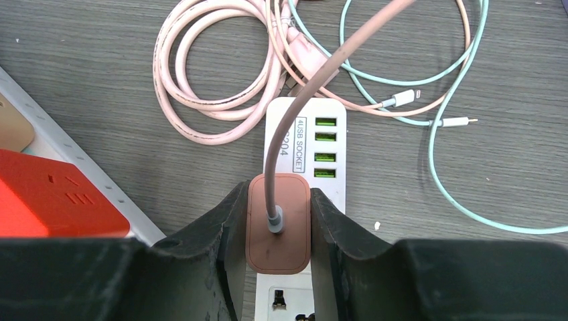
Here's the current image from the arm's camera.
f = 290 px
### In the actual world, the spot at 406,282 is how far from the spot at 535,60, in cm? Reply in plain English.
A string stretched from the spot at 406,282 to the spot at 535,60 would measure 25.5 cm.

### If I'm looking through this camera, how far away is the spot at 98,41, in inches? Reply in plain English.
Looking through the camera, the spot at 98,41 is about 8.7 in away.

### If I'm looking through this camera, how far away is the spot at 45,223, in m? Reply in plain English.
Looking through the camera, the spot at 45,223 is about 0.113 m away.

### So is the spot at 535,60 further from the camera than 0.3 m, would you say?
no

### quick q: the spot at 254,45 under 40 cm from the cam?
yes

